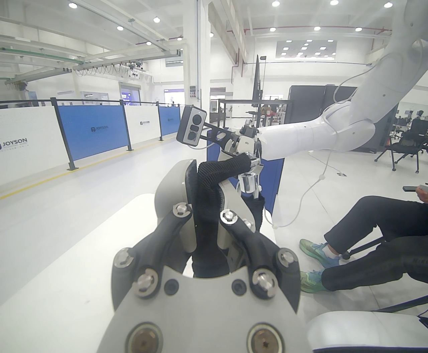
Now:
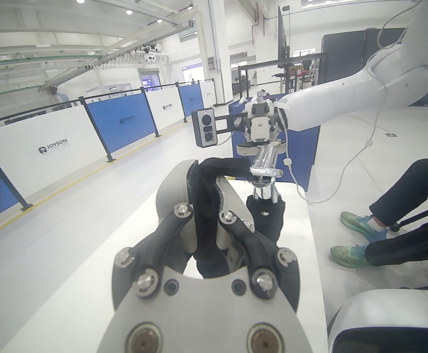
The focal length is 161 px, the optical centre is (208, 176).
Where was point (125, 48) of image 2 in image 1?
[109, 60]
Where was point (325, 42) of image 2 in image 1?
[291, 91]
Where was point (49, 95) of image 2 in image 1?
[16, 90]
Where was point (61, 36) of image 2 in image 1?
[44, 34]
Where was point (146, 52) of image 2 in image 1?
[131, 69]
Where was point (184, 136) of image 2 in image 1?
[158, 153]
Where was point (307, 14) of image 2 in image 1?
[279, 65]
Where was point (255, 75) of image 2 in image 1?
[231, 109]
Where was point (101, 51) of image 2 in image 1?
[83, 58]
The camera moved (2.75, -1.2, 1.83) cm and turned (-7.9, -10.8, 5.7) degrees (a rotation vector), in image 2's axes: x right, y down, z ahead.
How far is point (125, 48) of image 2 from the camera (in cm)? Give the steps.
Same point in image 1: (109, 60)
Lens distortion: too large to triangulate
Depth by eye ≈ 512.5 cm
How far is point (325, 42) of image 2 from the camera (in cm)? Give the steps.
Same point in image 1: (291, 91)
Lens distortion: too large to triangulate
Depth by eye ≈ 251.8 cm
